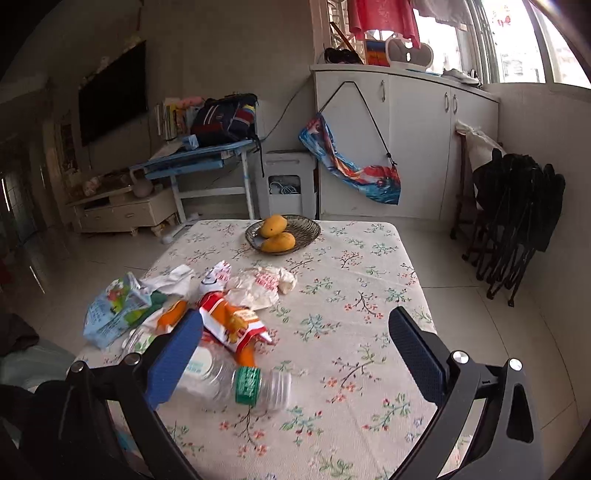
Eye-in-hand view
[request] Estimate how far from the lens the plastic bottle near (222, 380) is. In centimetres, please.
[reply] 20.6 centimetres.
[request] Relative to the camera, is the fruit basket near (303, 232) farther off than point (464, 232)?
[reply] No.
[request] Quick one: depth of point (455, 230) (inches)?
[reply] 46.2 inches.
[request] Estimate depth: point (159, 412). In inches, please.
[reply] 6.3 inches.
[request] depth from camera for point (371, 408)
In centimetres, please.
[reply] 16.6 centimetres.
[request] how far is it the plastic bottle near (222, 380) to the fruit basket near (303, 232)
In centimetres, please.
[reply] 32.8 centimetres.
